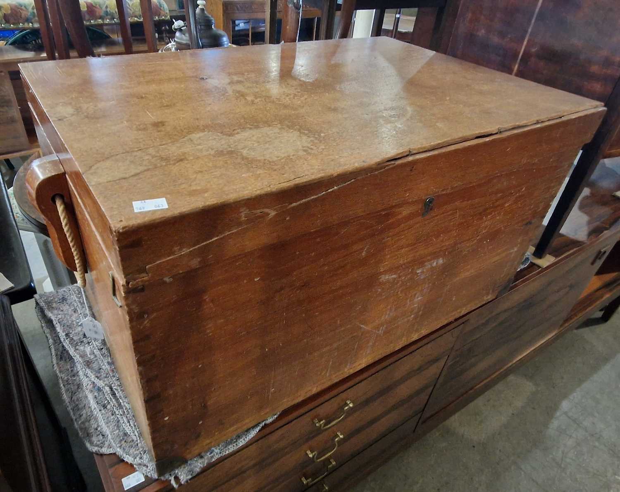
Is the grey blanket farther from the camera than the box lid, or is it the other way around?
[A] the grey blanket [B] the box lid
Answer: A
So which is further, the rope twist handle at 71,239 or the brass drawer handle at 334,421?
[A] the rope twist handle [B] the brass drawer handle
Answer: B
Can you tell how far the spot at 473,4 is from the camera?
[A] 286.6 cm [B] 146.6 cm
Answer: B
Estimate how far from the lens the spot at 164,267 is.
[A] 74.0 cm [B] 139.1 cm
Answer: A
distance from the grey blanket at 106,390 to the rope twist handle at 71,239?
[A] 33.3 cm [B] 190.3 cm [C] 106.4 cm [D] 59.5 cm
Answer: A
